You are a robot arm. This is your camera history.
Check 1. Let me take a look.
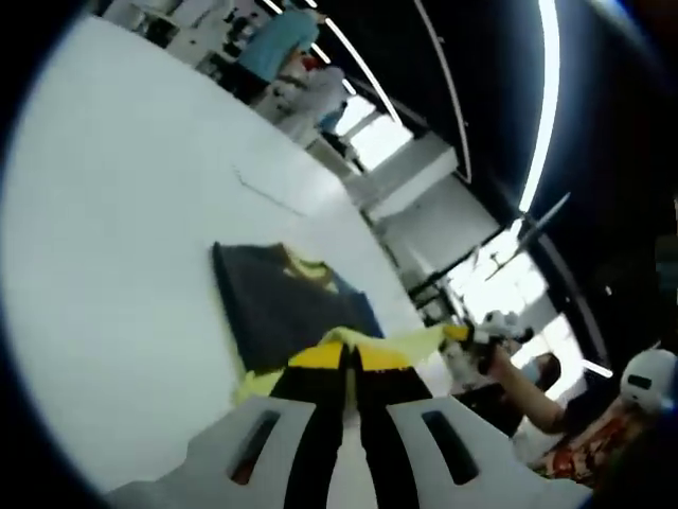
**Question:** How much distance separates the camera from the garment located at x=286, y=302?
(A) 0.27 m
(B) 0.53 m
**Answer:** (A) 0.27 m

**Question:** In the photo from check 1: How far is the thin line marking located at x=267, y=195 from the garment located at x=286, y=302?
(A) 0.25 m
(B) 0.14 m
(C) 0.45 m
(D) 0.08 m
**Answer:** (A) 0.25 m

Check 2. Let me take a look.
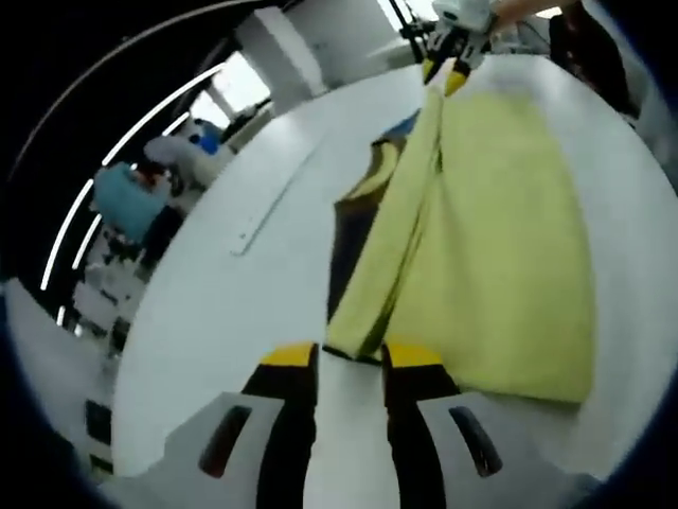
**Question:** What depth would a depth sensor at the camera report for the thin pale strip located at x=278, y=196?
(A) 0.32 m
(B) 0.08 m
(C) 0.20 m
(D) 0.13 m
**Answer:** (A) 0.32 m

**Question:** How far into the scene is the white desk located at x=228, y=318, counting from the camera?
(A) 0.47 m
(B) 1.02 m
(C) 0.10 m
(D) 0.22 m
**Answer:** (D) 0.22 m

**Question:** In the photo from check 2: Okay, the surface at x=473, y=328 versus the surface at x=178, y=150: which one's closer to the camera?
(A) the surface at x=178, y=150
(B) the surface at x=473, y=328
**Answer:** (B) the surface at x=473, y=328

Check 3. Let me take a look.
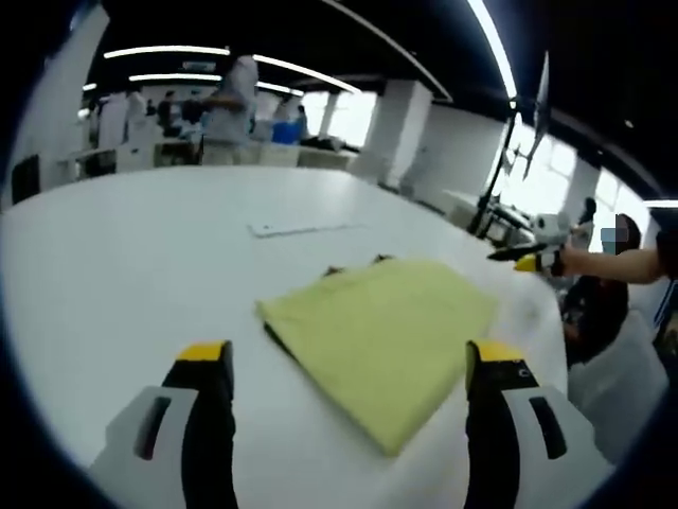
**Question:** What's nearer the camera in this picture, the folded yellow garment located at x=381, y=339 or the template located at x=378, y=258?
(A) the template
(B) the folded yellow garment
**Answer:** (B) the folded yellow garment

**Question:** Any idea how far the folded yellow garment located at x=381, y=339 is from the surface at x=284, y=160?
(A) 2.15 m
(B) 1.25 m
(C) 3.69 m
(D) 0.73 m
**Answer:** (A) 2.15 m

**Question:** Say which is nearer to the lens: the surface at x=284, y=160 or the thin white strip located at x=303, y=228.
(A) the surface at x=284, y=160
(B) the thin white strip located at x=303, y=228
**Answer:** (B) the thin white strip located at x=303, y=228

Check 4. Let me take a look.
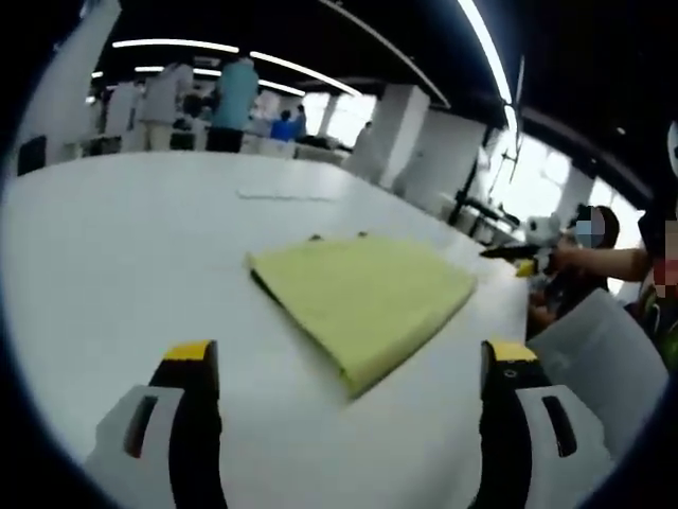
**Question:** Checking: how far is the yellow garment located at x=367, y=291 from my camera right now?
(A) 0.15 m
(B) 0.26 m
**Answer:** (B) 0.26 m

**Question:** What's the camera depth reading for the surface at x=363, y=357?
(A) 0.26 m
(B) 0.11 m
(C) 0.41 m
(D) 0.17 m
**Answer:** (D) 0.17 m

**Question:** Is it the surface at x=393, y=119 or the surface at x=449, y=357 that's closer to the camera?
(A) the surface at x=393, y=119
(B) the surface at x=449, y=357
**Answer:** (B) the surface at x=449, y=357

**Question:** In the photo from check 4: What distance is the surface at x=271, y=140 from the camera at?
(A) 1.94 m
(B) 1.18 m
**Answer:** (A) 1.94 m

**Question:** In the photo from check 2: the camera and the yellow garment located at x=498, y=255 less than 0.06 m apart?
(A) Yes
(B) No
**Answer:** (B) No

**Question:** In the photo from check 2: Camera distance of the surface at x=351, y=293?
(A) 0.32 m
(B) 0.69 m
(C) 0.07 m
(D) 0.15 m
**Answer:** (D) 0.15 m

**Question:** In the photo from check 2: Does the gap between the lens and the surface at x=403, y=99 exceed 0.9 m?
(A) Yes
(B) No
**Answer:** (B) No

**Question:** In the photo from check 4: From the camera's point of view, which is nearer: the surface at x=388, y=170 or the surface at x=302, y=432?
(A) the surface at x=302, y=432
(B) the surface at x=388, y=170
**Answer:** (A) the surface at x=302, y=432

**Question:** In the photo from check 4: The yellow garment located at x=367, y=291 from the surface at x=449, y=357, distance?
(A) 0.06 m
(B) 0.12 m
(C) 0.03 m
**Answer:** (B) 0.12 m

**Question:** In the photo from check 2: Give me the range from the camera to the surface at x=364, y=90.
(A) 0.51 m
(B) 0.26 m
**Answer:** (A) 0.51 m

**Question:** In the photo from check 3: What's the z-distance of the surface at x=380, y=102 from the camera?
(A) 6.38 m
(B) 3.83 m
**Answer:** (B) 3.83 m

